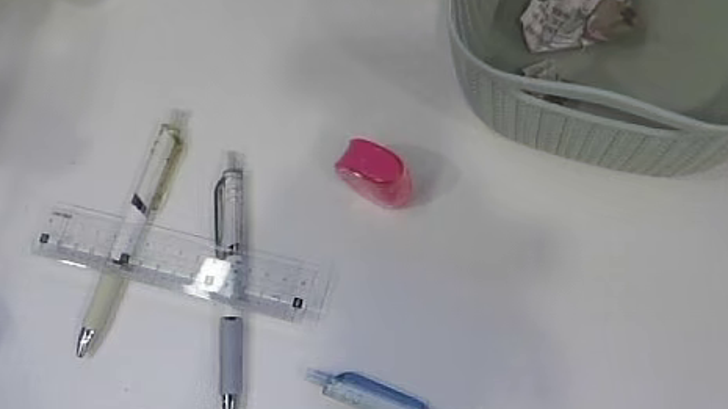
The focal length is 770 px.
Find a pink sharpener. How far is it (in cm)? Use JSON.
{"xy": [373, 168], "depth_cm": 37.8}
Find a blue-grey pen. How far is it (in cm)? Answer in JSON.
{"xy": [354, 390], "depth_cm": 37.9}
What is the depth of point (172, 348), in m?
0.41
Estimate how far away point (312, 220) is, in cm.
41.4
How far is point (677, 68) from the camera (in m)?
0.39
